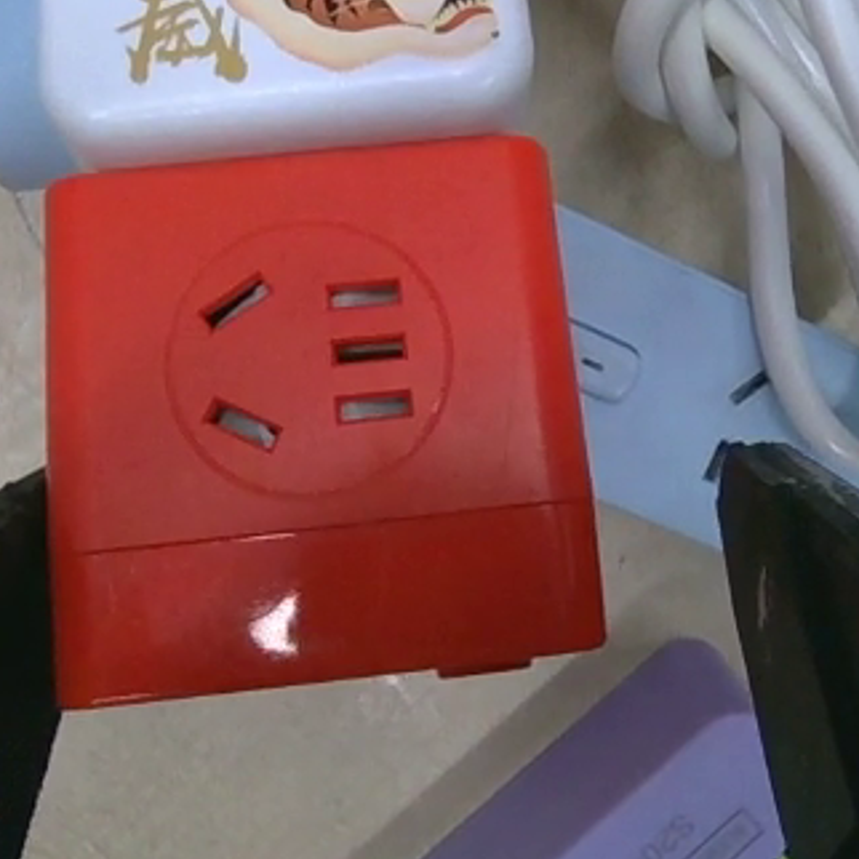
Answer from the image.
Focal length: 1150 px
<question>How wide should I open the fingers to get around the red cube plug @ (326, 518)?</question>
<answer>5.7 centimeters.</answer>
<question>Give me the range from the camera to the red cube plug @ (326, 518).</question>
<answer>12.2 centimeters.</answer>
